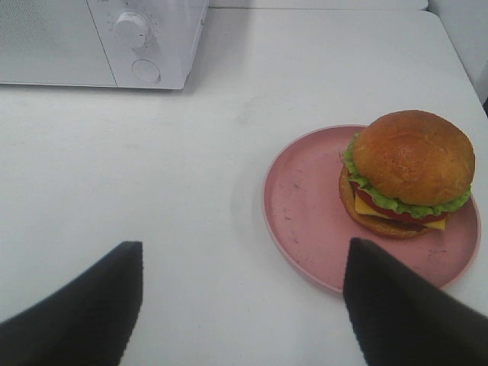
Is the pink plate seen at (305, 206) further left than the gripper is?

no

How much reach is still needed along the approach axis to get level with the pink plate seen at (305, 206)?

23.6 centimetres

